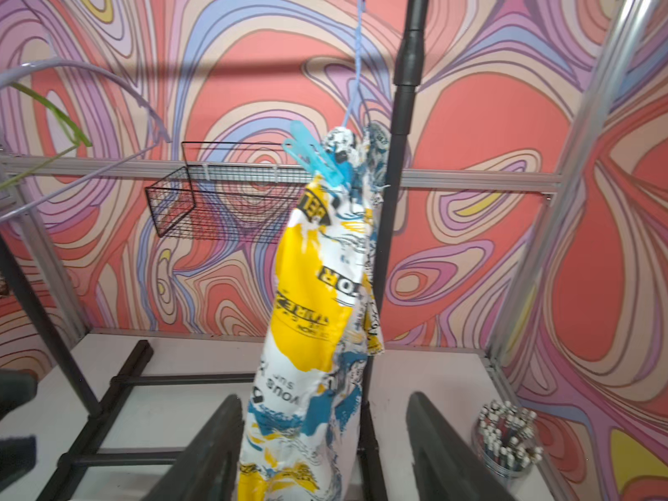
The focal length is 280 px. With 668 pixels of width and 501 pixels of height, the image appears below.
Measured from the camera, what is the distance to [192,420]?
591 mm

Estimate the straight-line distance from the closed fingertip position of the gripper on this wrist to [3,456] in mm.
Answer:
135

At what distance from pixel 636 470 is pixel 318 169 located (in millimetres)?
635

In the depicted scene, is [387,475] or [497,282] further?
[497,282]

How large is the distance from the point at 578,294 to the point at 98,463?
3.107 feet

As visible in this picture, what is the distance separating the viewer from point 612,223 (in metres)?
0.494

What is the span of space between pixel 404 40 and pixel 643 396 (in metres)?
0.580

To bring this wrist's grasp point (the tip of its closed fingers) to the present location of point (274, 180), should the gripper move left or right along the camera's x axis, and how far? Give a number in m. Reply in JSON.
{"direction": "left", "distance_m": 0.125}

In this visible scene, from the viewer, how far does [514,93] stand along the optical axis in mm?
539

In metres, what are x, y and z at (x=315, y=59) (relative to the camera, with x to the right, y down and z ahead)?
(-0.038, -0.338, 0.530)

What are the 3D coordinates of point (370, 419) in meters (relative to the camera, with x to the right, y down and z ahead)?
(0.074, 0.322, 0.577)

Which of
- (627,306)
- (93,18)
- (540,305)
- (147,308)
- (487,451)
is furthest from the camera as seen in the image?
(147,308)

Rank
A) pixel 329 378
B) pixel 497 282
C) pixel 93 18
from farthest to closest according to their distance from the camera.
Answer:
pixel 497 282, pixel 93 18, pixel 329 378

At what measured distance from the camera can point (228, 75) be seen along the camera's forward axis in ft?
1.779

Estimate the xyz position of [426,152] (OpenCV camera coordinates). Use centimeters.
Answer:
(19.0, -19.2, 59.4)

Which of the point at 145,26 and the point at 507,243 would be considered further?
the point at 507,243

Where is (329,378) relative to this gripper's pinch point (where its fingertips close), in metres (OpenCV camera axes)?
(-0.001, 0.045, 0.130)

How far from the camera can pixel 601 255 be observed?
51.1 cm

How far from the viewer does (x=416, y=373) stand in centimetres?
72.2

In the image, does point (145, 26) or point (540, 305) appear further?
point (540, 305)

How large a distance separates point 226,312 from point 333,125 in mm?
547

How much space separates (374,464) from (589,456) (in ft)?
1.258

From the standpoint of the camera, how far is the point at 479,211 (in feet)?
2.106

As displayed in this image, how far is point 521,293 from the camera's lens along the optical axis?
69.6 cm

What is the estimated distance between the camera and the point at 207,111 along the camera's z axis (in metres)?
0.569

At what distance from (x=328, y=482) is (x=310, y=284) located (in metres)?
0.225

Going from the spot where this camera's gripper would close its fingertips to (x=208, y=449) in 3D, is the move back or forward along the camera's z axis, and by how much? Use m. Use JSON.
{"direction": "back", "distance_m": 0.028}
